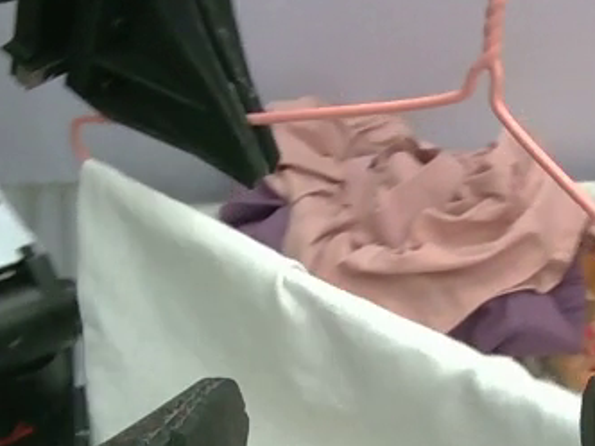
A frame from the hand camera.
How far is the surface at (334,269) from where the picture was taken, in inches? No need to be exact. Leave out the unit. 24
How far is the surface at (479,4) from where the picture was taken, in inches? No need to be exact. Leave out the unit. 33
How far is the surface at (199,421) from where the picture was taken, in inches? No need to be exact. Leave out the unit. 5
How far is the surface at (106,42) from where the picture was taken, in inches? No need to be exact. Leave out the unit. 13
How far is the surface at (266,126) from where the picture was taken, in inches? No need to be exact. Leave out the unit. 13
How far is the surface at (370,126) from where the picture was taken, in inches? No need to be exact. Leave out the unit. 33
